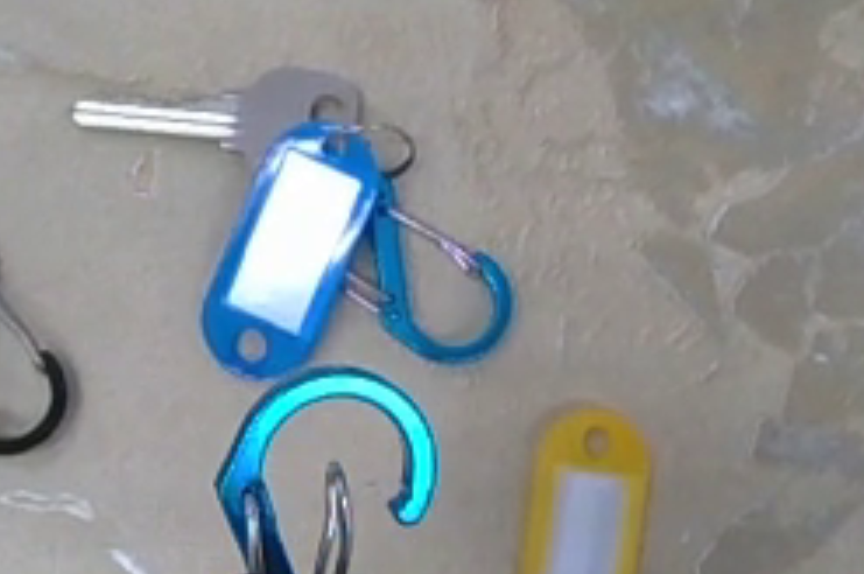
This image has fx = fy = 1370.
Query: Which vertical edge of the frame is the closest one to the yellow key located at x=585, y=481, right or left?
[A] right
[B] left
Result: A
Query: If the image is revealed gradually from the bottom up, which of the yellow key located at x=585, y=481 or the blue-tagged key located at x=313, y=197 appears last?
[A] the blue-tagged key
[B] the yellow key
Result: A
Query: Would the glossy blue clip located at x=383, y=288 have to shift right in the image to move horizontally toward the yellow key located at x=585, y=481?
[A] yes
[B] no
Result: A
